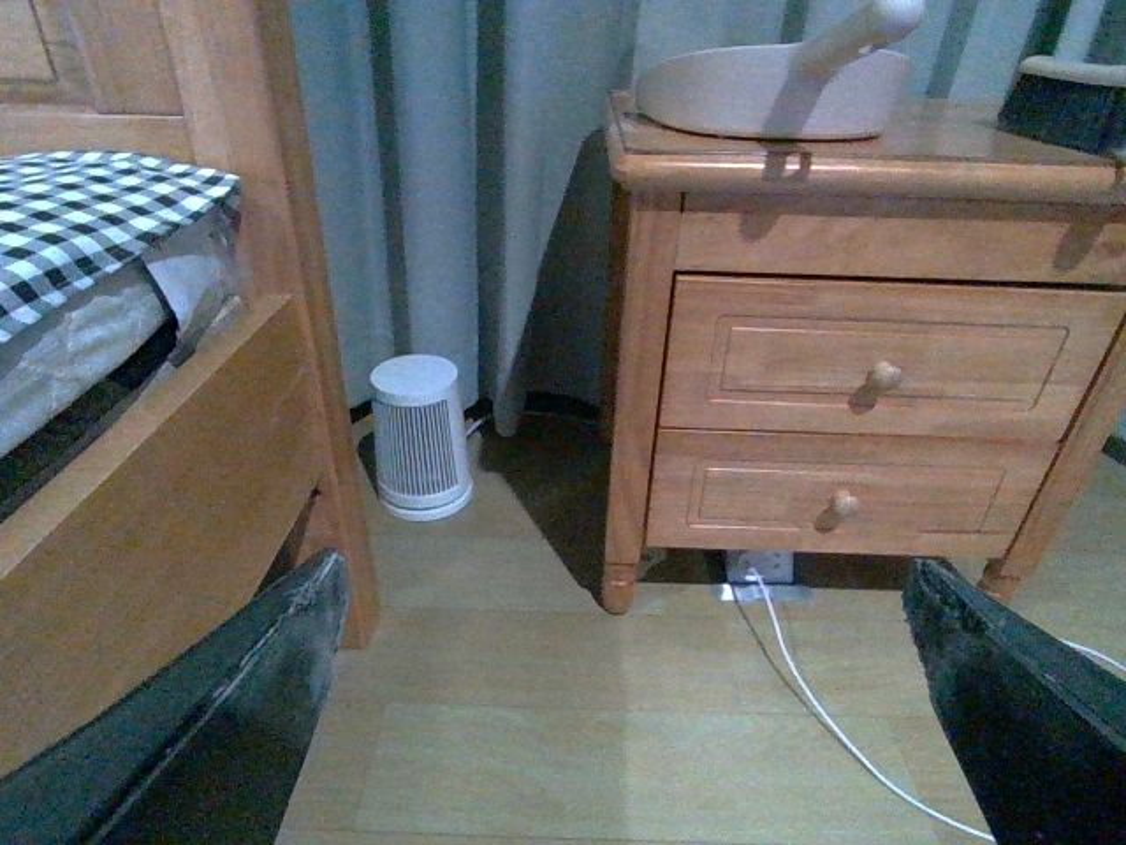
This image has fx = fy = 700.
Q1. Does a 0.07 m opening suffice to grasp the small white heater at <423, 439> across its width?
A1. No.

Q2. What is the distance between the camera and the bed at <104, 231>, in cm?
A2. Its depth is about 36.6 cm.

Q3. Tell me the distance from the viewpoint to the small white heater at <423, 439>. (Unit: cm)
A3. It's 88.7 cm away.

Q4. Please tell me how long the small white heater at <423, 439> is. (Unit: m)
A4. I'd say 0.223 m.

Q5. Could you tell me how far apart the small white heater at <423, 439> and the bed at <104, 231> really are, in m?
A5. approx 0.537 m

